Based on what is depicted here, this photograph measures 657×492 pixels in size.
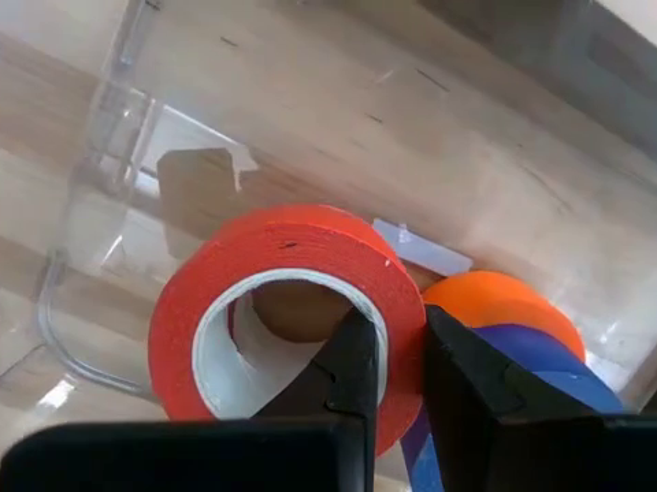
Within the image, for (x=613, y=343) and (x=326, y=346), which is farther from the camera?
(x=613, y=343)

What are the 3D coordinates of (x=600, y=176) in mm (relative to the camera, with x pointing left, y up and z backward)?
(-92, 24, -144)

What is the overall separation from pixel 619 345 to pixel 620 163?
7.2cm

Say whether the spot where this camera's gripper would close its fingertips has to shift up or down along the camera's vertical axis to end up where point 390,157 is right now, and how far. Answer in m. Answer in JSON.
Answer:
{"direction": "up", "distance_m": 0.047}

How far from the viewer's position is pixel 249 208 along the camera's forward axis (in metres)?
0.143

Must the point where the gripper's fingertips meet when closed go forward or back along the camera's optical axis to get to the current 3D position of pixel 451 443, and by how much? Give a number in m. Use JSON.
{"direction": "back", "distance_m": 0.034}

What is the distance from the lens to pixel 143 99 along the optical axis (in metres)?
0.132

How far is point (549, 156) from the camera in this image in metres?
0.141

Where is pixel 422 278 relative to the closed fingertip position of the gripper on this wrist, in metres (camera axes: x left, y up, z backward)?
(-0.015, 0.007, -0.044)

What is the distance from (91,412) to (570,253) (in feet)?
0.590

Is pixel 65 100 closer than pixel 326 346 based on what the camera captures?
No

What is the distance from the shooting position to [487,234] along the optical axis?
149 millimetres

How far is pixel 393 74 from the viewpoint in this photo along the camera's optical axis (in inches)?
5.21

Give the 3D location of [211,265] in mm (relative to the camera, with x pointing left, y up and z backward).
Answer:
(23, -4, -91)

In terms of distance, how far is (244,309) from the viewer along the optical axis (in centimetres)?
14.0

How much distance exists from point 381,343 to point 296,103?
7.8 centimetres

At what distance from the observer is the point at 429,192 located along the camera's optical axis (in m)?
0.143

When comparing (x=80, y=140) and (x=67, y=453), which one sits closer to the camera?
(x=67, y=453)

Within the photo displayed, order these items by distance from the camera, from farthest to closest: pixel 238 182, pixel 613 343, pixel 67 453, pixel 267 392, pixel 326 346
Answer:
pixel 613 343 → pixel 238 182 → pixel 267 392 → pixel 326 346 → pixel 67 453

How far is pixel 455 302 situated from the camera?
13.5 centimetres

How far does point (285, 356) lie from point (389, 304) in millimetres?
59

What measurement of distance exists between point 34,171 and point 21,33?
38 mm

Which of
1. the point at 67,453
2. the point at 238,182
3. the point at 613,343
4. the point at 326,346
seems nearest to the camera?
the point at 67,453

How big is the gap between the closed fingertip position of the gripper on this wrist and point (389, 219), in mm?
47

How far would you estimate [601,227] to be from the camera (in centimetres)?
14.9

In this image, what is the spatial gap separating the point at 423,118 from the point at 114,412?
148 millimetres

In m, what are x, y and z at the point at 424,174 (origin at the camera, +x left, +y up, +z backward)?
(-0.031, 0.023, -0.142)
